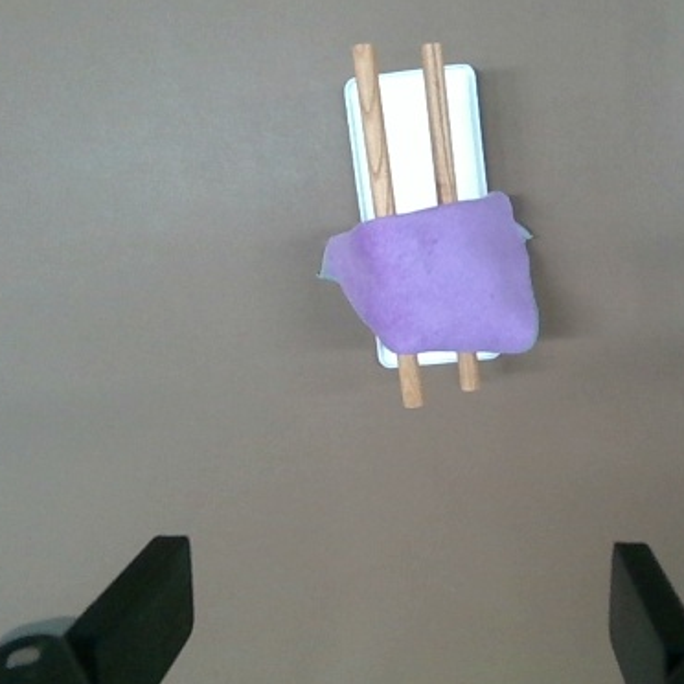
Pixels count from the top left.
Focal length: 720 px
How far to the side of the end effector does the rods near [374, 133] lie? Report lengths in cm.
Left 4 cm
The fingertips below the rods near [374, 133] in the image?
Yes
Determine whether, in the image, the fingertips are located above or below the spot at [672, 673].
Above
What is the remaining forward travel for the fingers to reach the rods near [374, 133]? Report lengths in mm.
About 306 mm
